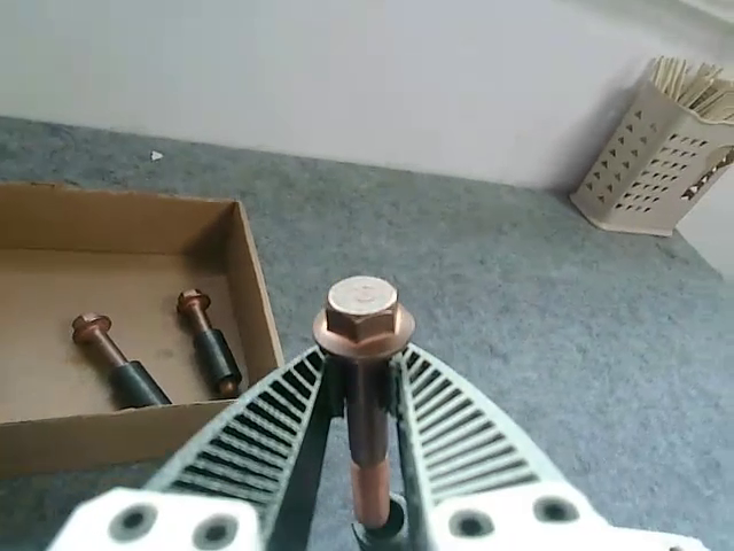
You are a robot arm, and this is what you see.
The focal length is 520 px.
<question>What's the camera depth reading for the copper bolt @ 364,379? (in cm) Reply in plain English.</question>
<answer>11.8 centimeters from the camera.</answer>
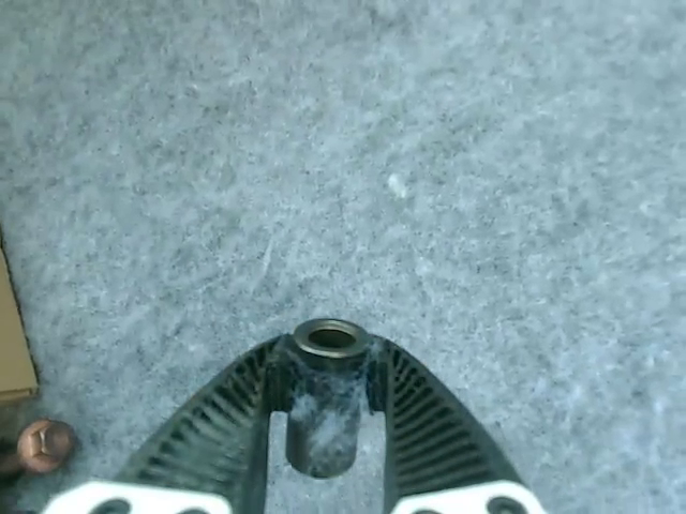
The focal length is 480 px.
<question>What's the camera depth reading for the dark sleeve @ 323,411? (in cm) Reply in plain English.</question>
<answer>11.3 centimeters from the camera.</answer>
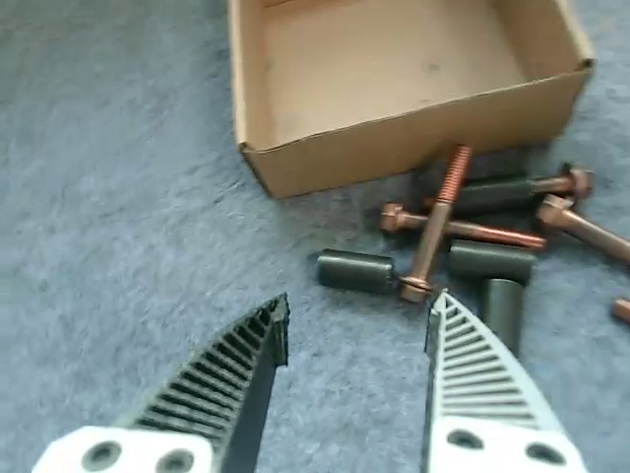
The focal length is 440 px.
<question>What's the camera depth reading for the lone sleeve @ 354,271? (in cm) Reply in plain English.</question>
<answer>20.2 centimeters from the camera.</answer>
